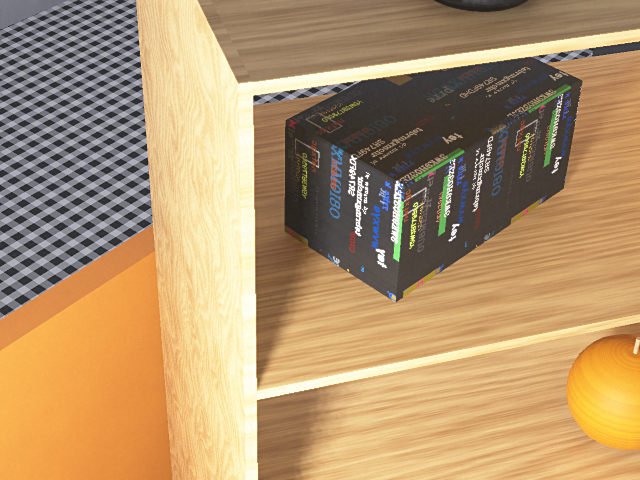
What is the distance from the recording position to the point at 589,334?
2.555ft

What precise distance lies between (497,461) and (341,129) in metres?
0.24

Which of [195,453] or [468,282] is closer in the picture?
[468,282]

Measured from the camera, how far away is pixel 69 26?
282.9 cm

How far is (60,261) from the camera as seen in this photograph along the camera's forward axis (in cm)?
216.6

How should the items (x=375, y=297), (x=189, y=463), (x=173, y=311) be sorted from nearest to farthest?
(x=375, y=297) < (x=173, y=311) < (x=189, y=463)

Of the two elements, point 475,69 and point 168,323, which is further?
point 168,323

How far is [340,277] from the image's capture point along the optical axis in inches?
22.94

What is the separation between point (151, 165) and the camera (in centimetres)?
69.2

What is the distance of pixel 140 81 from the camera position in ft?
8.68

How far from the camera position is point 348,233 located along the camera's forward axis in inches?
22.48

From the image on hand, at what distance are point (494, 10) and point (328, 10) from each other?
63mm

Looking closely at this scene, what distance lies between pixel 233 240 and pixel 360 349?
0.09 m

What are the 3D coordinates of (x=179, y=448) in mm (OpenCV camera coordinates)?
(-90, 133, 792)

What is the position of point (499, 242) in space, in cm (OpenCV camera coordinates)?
(8.8, 0.1, 60.6)

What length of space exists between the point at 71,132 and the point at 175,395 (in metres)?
1.80

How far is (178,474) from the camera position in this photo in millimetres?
824

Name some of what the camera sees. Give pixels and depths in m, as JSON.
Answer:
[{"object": "box", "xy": [426, 166], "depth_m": 0.540}]
